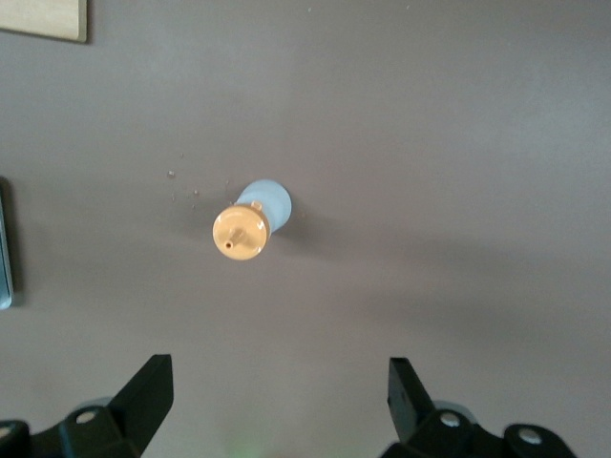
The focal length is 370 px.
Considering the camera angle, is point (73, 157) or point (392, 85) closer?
point (392, 85)

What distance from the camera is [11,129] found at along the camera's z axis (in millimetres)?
505

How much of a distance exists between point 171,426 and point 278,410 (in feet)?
0.61

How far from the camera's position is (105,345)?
58.1cm

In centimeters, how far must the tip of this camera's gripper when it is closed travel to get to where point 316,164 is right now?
36.1

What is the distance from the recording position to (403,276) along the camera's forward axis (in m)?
0.52

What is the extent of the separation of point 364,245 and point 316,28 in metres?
0.29

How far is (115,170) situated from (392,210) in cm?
38.8

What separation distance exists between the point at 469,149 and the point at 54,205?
581 millimetres

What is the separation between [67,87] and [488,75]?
0.55 meters

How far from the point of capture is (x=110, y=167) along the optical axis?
51.0 centimetres

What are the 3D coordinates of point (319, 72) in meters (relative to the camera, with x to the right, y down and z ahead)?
(0.014, -0.200, 0.464)

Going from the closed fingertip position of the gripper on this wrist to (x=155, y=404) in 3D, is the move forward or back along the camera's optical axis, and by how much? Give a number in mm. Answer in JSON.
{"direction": "back", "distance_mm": 31}

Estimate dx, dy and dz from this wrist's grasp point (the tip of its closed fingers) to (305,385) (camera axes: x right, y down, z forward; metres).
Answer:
(0.008, 0.183, 0.412)

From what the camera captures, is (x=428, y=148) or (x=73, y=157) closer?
(x=428, y=148)

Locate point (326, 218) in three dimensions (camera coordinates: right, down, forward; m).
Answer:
(0.025, -0.016, 0.510)

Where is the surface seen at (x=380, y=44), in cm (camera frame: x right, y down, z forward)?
(8.9, -23.0, 45.2)

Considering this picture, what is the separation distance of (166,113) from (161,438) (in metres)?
0.53

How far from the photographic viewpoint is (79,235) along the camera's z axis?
53.8 cm

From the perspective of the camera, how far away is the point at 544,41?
441 mm

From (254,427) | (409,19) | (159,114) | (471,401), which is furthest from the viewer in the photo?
(254,427)

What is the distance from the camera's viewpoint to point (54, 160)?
0.51 m

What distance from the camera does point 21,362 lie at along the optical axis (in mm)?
597

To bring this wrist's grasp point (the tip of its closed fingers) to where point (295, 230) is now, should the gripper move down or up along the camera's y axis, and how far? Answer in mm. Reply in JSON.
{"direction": "up", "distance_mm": 60}

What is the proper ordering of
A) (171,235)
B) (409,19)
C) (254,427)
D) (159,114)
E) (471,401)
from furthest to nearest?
(254,427) → (471,401) → (171,235) → (159,114) → (409,19)

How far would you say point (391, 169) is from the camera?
1.601ft

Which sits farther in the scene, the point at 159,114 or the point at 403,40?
the point at 159,114
